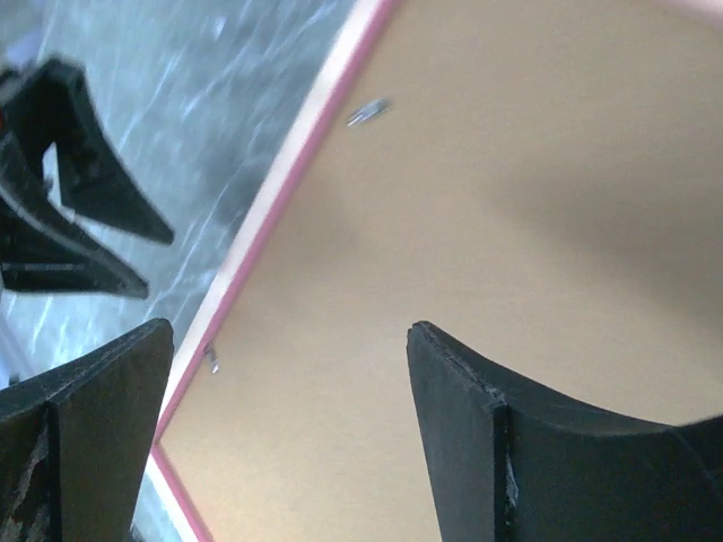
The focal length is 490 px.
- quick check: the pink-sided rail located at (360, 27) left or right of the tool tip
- right
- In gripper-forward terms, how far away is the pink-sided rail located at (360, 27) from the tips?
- 18.5 centimeters
